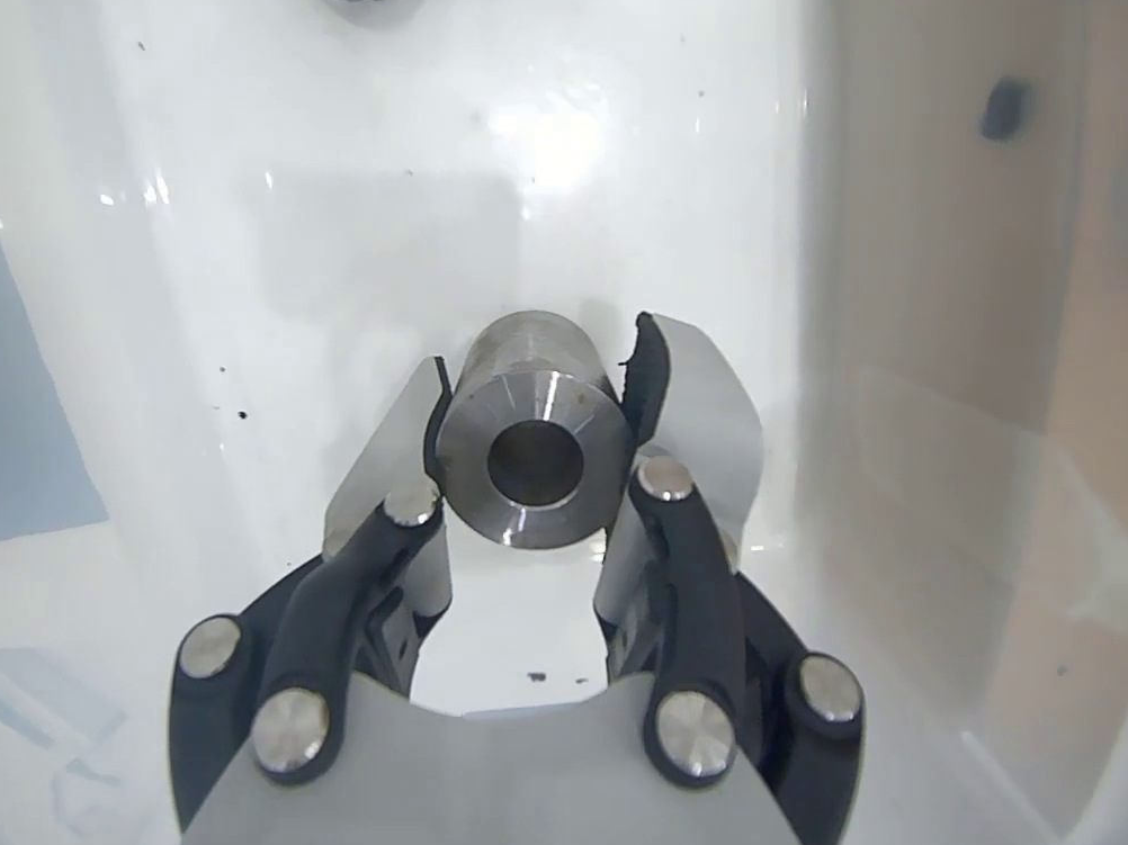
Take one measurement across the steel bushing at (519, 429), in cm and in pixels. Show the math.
True size: about 3.5 cm
Edge pixels: (439, 429), (628, 429)
Size in pixels = 628 - 439 = 189 px
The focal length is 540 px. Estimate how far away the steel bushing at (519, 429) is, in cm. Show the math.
Depth = focal length * true size / size in pixels = 540 * 3.5 / 189 = 10.0 cm
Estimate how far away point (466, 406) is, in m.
0.099
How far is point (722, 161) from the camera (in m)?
0.135
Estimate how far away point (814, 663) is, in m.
0.068
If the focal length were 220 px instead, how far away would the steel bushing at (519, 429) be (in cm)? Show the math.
Depth = focal length * true size / size in pixels = 220 * 3.5 / 189 = 4.1 cm
